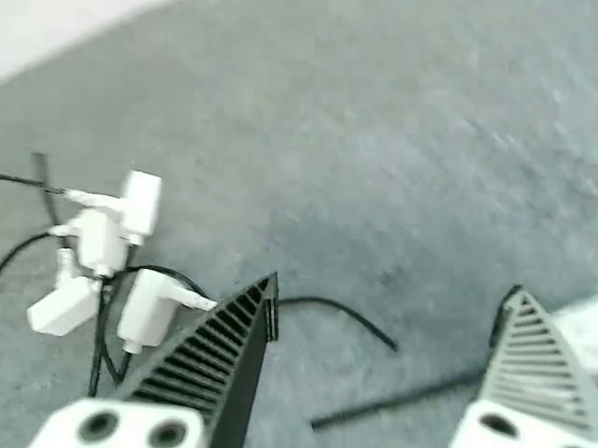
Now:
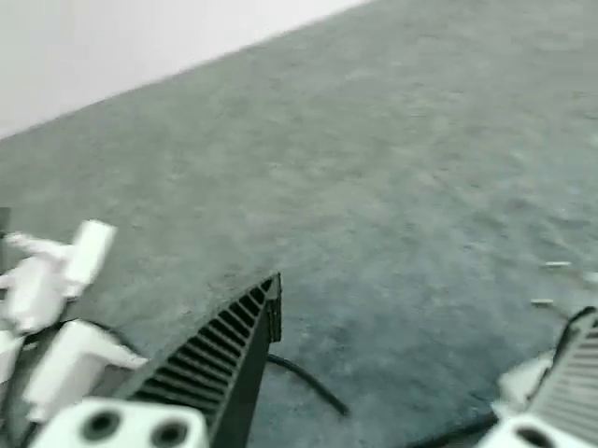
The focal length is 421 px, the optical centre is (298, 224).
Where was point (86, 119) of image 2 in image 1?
[107, 48]
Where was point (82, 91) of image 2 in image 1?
[98, 16]
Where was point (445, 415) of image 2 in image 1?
[484, 350]
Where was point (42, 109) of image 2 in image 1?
[60, 39]
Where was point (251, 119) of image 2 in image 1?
[283, 48]
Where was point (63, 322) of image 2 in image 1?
[134, 267]
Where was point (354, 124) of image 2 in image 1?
[395, 54]
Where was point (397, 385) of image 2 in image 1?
[441, 323]
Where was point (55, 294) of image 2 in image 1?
[121, 243]
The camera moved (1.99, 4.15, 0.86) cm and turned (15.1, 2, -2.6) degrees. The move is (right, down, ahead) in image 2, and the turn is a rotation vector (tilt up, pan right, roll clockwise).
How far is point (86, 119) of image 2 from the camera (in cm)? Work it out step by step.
Same point in image 1: (107, 48)
Lens distortion: small
Without the rotation = (107, 48) rotated by (-15.1, -2, 2.6) degrees = (109, 158)
Disparity in y = 158 − 119 = 39 px
Pixels from centre = 158 − 224 = -66 px
Depth = (focal length × move down − pixels from centre × move ahead) ÷ disparity = (421 × 4.15 − (-66) × 0.86) ÷ 39 = (1747.15 − (-56.76)) ÷ 39 = 1803.91 ÷ 39 = 46.3 cm
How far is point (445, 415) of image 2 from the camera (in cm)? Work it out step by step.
Same point in image 1: (484, 350)
Lens distortion: small
Without the rotation = (484, 350) rotated by (-15.1, -2, 2.6) degrees = (480, 491)
Disparity in y = 491 − 415 = 76 px
Pixels from centre = 491 − 224 = 267 px
Depth = (focal length × move down − pixels from centre × move ahead) ÷ disparity = (421 × 4.15 − 267 × 0.86) ÷ 76 = (1747.15 − 229.62) ÷ 76 = 1517.53 ÷ 76 = 20.0 cm
